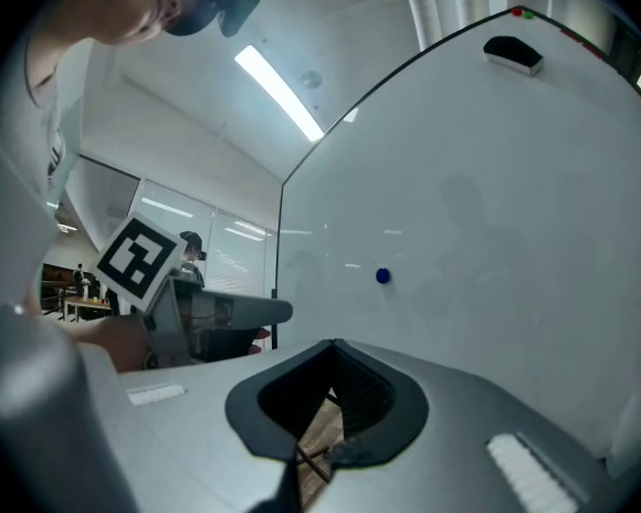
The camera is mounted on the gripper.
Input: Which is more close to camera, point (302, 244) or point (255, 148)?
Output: Point (302, 244)
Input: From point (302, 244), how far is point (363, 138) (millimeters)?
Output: 396 millimeters
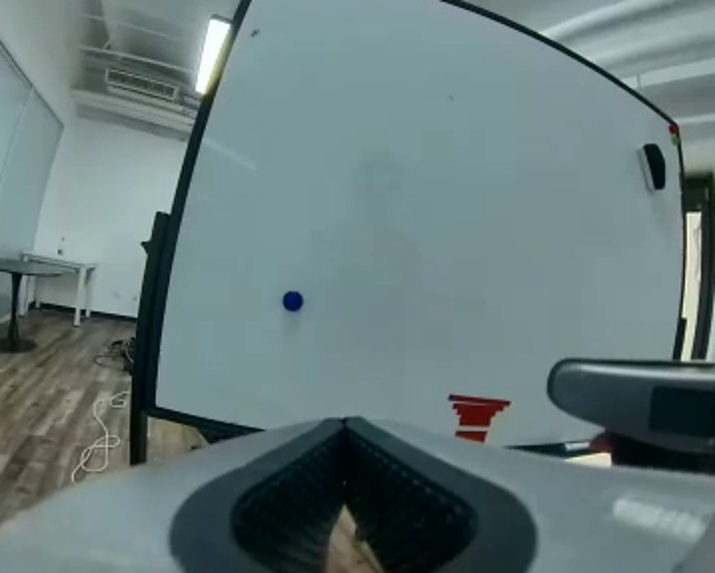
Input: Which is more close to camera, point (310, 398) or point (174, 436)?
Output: Point (310, 398)
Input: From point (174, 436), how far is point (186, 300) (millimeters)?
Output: 1684 millimeters
